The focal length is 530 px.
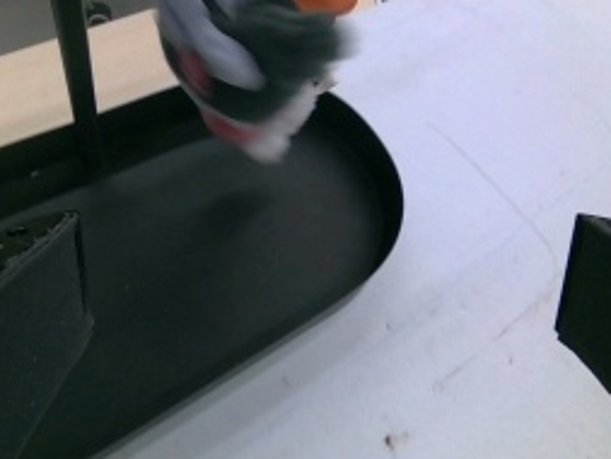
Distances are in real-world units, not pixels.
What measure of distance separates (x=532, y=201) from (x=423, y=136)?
83mm

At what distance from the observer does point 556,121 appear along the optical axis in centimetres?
40.0

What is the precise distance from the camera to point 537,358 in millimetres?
303

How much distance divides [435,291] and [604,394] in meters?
0.11

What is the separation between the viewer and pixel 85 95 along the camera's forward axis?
0.24 metres

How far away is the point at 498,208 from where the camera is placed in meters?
0.35

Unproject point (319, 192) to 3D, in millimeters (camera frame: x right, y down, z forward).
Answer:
(8, -23, 318)

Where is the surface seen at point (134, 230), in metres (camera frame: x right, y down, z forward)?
(-0.093, 0.001, 0.280)

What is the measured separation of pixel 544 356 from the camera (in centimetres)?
30.5

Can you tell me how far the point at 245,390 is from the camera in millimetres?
258

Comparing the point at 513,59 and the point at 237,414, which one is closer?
the point at 237,414

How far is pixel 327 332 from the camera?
0.924 feet

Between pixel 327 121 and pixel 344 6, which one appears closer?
pixel 344 6

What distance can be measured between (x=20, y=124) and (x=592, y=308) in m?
0.33

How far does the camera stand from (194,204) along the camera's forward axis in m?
0.30

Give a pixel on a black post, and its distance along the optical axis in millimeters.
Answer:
(71,37), 201 millimeters

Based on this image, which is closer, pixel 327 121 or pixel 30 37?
pixel 327 121
